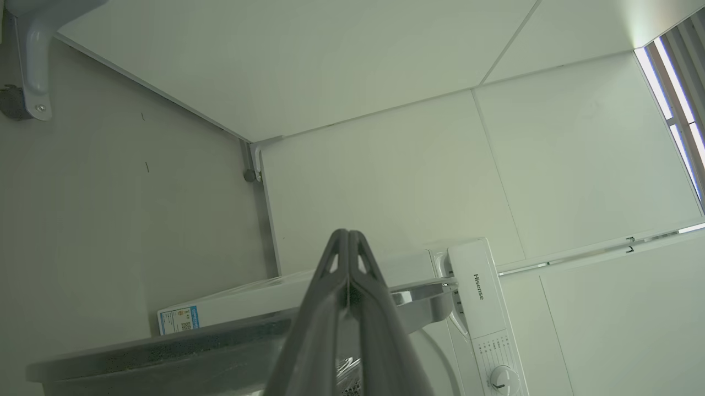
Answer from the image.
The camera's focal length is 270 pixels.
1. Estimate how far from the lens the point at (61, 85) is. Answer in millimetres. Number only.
595
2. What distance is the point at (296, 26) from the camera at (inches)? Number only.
24.6
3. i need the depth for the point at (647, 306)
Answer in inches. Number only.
35.5
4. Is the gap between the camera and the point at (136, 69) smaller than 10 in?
No
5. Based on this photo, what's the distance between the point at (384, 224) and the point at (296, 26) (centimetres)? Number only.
72.1
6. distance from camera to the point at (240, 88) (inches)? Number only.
32.1
